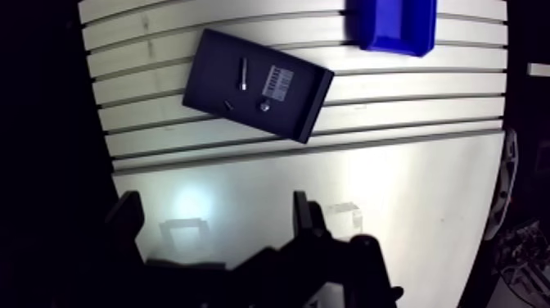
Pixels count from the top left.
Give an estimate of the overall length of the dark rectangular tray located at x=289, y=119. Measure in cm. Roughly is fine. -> 21
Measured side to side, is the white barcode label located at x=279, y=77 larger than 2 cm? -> yes
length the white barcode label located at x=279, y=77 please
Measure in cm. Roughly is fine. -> 5
